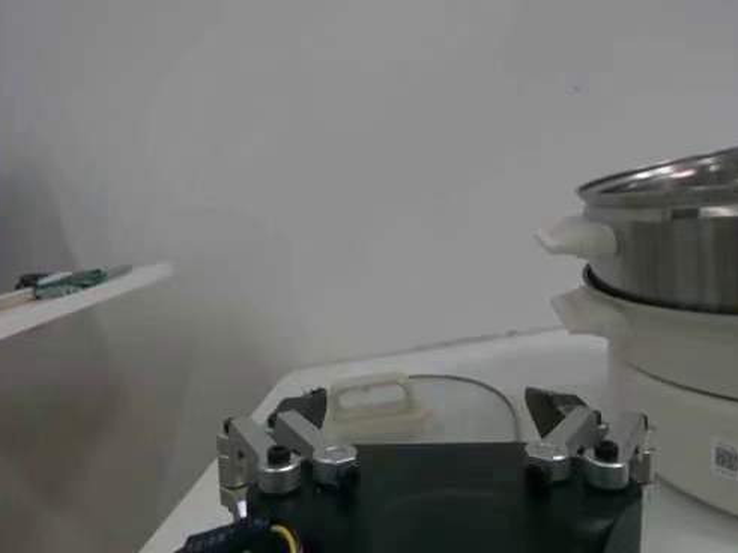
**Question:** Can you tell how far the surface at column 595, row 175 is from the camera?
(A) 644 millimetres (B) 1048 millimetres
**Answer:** A

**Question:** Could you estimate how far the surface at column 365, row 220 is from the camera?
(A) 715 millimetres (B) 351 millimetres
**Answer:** A

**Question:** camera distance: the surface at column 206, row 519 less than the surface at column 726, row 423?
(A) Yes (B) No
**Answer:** B

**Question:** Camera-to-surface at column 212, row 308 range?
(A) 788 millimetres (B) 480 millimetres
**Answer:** A

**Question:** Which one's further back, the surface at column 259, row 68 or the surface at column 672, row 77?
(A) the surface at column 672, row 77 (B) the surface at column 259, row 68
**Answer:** B

